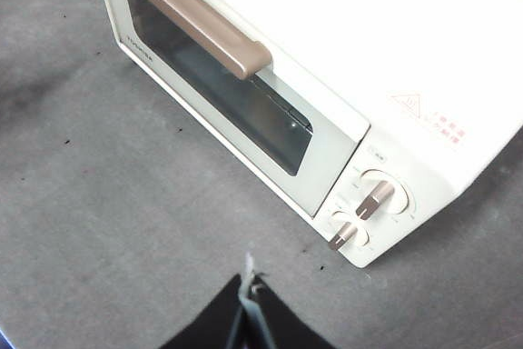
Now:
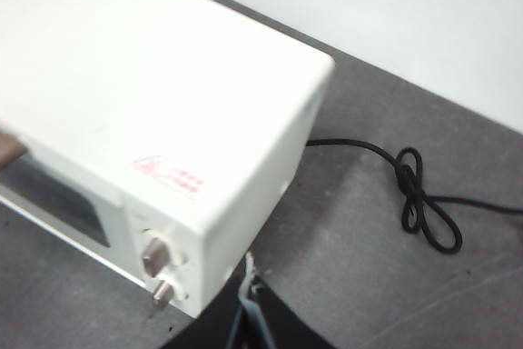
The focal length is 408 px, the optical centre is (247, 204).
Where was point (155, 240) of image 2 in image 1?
[384, 183]
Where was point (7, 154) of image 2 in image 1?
[256, 64]
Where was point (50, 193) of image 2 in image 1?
[261, 110]
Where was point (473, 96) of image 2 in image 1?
out of view
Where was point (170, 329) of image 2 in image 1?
[321, 268]
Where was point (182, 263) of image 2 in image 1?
[397, 212]
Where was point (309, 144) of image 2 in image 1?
hidden
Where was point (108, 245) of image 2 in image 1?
[294, 174]
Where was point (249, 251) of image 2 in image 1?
hidden
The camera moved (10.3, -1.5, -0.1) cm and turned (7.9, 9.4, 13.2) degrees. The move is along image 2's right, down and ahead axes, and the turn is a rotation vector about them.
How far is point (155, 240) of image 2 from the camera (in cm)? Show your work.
Match in image 1: (384, 183)
Lens distortion: small
Corrected for the turn = (384, 183) rotated by (-7.9, -9.4, -13.2) degrees = (311, 217)
Parallax in x = 311 - 155 = 156 px
Pixels from centre = 311 - 247 = 64 px
Depth = (focal length * move right - pixels from centre * move ahead) / parallax = (408 * 10.3 - 64 * (-0.1)) / 156 = (4202.4 - (-6.4)) / 156 = 4208.8 / 156 = 27.0 cm
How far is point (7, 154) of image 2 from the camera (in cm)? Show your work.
Match in image 1: (256, 64)
Lens distortion: small
Corrected for the turn = (256, 64) rotated by (-7.9, -9.4, -13.2) degrees = (165, 132)
Parallax in x = 165 - 7 = 158 px
Pixels from centre = 165 - 247 = -82 px
Depth = (focal length * move right - pixels from centre * move ahead) / parallax = (408 * 10.3 - (-82) * (-0.1)) / 158 = (4202.4 - 8.2) / 158 = 4194.2 / 158 = 26.5 cm
